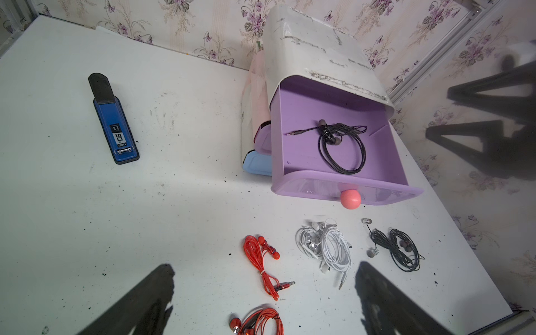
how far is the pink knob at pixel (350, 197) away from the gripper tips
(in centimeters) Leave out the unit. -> 16.5
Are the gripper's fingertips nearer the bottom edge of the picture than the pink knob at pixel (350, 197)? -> yes
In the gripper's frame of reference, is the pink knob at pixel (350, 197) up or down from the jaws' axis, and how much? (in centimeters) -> down 4.5
